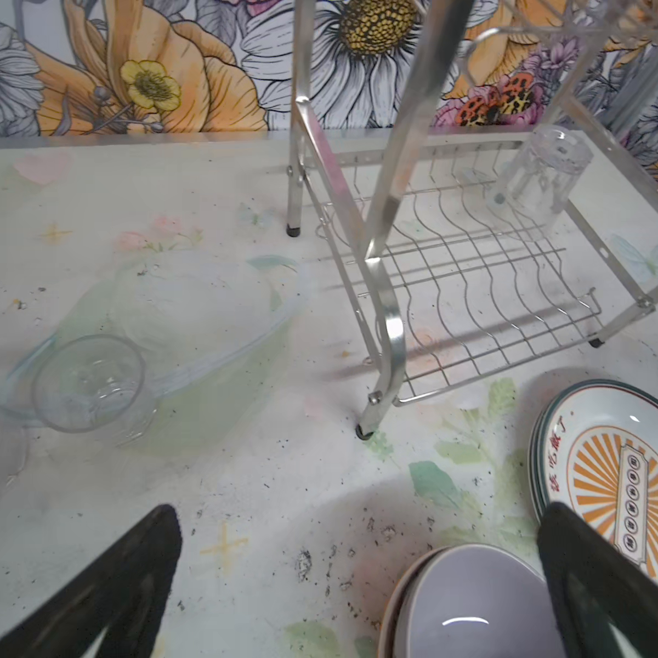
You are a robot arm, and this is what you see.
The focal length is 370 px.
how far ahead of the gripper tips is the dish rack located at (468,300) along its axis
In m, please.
0.336 meters.
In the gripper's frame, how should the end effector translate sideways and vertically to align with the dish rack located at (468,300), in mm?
131 millimeters to the right, then 92 millimeters down.
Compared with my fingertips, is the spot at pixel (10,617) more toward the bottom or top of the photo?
Bottom.
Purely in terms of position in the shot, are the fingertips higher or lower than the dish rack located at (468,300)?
Lower.
